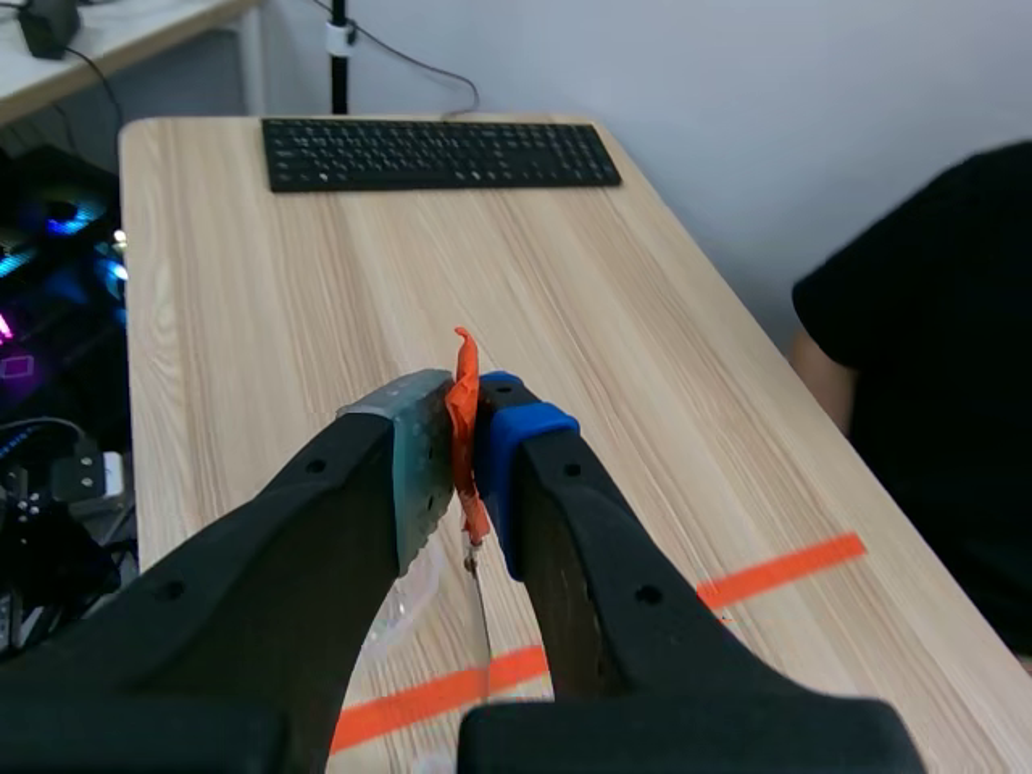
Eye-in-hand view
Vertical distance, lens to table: 432 mm
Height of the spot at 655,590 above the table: 369 mm
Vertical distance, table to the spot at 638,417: 0 mm
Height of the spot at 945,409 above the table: 57 mm
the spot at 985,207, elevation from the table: 198 mm
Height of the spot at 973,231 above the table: 180 mm
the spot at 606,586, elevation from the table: 369 mm
